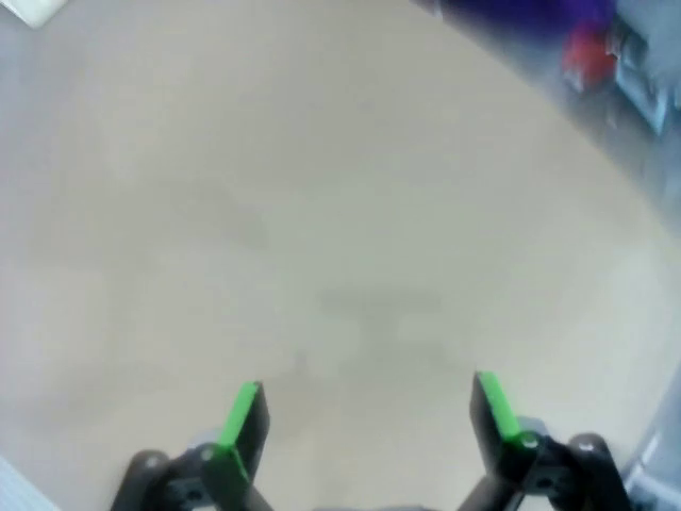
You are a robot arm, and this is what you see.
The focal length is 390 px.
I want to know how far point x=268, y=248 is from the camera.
21 cm

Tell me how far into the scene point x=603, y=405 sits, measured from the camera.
23 cm

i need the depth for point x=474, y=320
22 cm

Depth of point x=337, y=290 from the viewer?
22 cm

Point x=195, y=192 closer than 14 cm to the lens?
No

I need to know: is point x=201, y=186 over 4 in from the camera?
Yes

